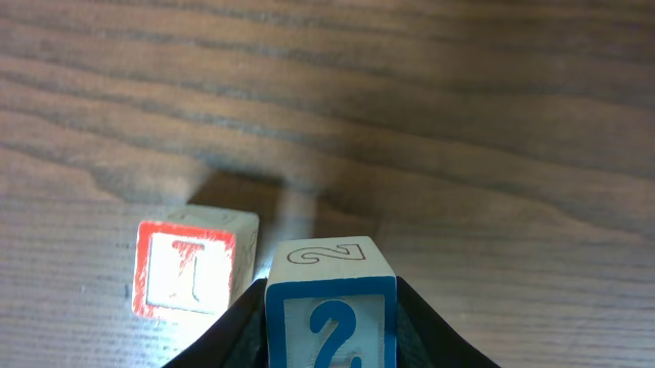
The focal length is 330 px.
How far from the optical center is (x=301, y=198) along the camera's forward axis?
0.126m

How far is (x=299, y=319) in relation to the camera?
75mm

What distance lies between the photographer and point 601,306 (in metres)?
0.125

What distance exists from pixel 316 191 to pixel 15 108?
0.121m

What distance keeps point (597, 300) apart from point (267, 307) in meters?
0.128

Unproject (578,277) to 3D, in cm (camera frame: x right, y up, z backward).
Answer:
(9.6, -3.6, -12.5)

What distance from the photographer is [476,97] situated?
0.397 ft

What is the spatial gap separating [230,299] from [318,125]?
67 mm

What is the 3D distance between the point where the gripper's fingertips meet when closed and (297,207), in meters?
0.042

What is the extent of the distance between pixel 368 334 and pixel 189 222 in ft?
0.205

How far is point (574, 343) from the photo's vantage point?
0.127 meters

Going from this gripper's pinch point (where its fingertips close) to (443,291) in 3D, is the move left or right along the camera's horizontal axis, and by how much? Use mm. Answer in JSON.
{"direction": "right", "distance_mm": 46}

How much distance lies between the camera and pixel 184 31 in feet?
0.403

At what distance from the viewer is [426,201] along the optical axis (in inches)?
4.90

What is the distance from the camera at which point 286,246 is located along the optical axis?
98 mm

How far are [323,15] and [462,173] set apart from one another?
0.077 metres

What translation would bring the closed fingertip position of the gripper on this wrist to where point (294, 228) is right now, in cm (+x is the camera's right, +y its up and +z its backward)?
(-1.1, 1.7, -3.2)

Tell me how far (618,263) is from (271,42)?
6.06 inches

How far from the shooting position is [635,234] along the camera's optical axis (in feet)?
0.403

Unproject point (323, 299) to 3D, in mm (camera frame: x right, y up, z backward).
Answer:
(0, -26, -75)

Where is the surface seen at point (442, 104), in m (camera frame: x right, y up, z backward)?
(0.043, 0.028, -0.122)

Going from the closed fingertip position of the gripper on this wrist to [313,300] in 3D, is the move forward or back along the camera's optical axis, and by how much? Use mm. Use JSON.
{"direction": "back", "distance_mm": 20}
